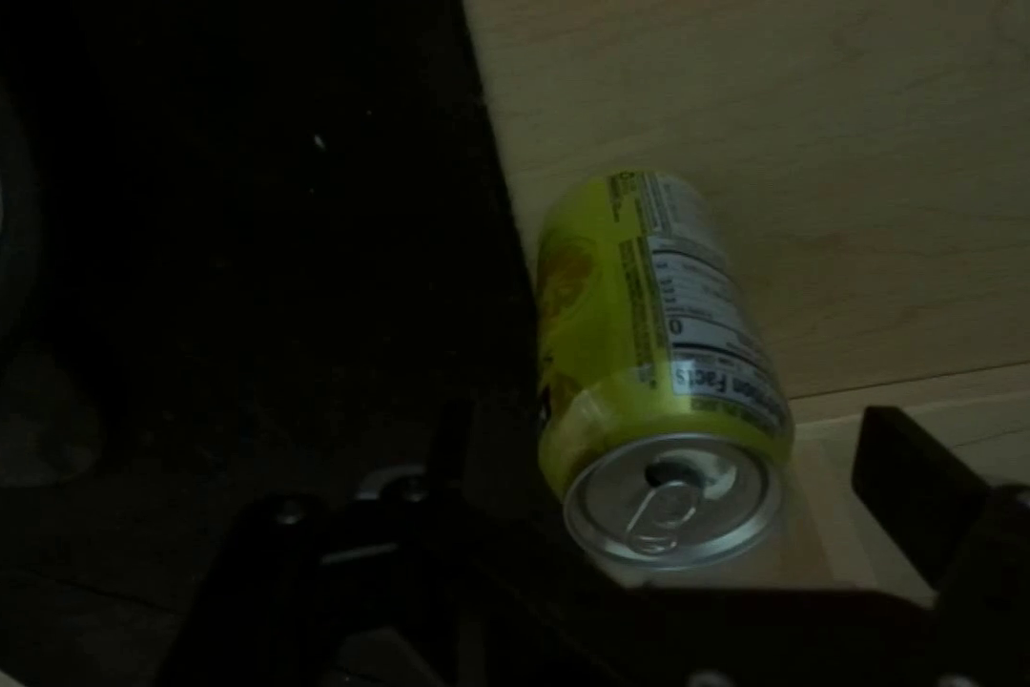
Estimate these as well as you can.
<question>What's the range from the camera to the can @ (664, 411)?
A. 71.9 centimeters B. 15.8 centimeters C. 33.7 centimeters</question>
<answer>B</answer>
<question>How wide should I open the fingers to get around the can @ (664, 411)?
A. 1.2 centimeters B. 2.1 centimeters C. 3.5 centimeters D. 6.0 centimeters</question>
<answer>D</answer>
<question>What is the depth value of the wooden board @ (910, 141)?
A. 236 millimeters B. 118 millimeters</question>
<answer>A</answer>
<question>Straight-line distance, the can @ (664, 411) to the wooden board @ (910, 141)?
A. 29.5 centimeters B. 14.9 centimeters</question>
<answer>B</answer>
